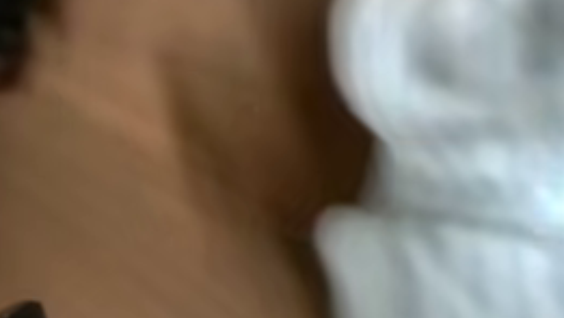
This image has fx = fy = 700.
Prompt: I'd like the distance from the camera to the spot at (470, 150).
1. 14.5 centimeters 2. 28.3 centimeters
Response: 1

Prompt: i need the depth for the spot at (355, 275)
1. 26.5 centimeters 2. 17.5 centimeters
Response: 2

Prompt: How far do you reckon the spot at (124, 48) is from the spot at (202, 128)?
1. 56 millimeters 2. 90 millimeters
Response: 2

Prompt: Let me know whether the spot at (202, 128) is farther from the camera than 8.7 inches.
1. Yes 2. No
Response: 1

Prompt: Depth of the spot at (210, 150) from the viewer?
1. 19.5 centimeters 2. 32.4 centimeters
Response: 2

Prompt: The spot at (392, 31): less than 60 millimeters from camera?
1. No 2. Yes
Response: 1

